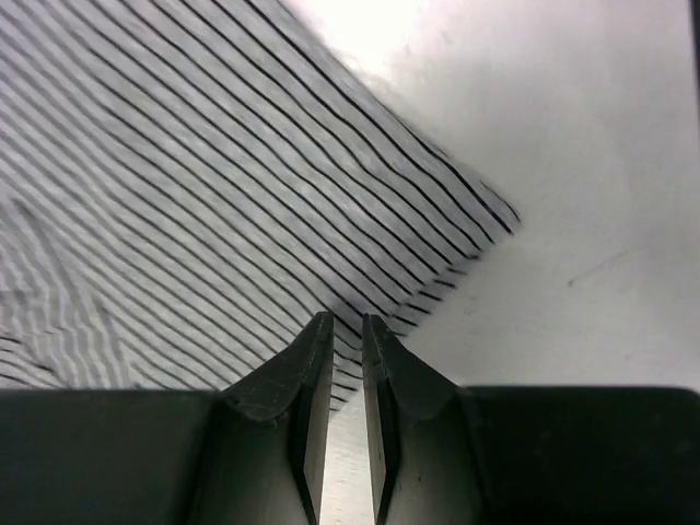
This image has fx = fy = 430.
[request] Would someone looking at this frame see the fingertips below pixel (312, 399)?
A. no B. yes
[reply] A
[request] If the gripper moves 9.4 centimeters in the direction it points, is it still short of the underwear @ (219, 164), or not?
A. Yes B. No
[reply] B
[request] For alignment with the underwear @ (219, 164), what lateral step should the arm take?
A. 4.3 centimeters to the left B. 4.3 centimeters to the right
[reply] A
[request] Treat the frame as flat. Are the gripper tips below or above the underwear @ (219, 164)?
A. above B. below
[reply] B
